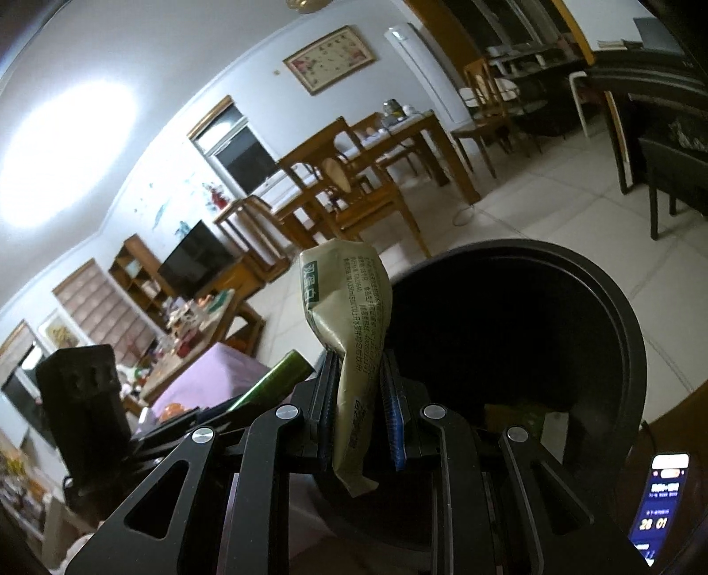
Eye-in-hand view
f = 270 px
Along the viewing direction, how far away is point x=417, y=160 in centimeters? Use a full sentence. Relative to the camera, point x=417, y=160 sits at a depth of 336 cm.
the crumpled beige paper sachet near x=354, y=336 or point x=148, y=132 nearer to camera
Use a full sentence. Of the crumpled beige paper sachet near x=354, y=336 and point x=148, y=132, the lower depth value goes to the crumpled beige paper sachet near x=354, y=336.
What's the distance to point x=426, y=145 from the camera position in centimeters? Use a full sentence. Point x=426, y=145 has a depth from the camera of 253 cm.
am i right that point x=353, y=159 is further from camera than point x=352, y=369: Yep.
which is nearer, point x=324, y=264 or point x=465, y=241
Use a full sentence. In the depth comparison of point x=324, y=264 and point x=465, y=241, the closer one is point x=324, y=264.
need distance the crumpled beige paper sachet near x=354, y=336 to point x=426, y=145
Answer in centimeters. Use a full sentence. The real-world distance between the crumpled beige paper sachet near x=354, y=336 and point x=426, y=145 is approximately 301 cm.
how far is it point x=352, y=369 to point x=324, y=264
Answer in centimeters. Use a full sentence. From point x=352, y=369 to point x=324, y=264 it is 5 cm.
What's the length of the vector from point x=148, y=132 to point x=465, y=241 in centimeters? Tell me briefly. Straight-line distance, point x=148, y=132 to point x=465, y=241: 464 cm.
